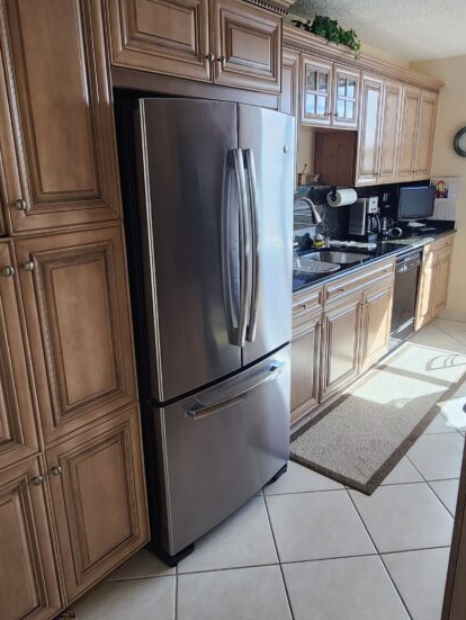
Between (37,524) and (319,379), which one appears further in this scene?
(319,379)

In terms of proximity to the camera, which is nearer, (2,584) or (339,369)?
(2,584)

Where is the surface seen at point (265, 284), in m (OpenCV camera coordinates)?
(0.14, -0.11, 2.01)

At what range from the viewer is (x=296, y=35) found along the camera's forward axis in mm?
2602

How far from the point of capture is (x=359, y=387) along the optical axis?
339cm

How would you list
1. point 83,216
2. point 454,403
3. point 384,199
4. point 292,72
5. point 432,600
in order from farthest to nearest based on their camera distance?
1. point 384,199
2. point 454,403
3. point 292,72
4. point 432,600
5. point 83,216

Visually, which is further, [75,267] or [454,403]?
[454,403]

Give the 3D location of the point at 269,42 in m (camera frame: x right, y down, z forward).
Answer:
(0.17, -1.20, 2.05)

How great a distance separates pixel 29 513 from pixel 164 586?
2.25 ft

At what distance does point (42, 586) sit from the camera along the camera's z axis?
5.22ft

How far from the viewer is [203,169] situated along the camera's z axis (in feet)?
5.35

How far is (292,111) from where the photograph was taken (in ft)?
8.93

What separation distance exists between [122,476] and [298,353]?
1.28 metres

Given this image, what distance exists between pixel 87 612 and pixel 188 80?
6.66ft

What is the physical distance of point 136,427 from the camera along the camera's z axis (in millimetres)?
1763

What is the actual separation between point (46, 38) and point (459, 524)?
6.26 ft

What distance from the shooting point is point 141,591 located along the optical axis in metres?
1.83

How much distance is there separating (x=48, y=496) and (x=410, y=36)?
3.99 metres

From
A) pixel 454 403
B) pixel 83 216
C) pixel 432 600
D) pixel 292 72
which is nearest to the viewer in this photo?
pixel 83 216

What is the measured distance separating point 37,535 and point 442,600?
4.75 ft

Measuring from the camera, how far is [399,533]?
2073mm

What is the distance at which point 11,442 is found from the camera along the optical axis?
141 cm

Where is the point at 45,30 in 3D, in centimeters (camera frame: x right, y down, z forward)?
(-53, -79, 130)
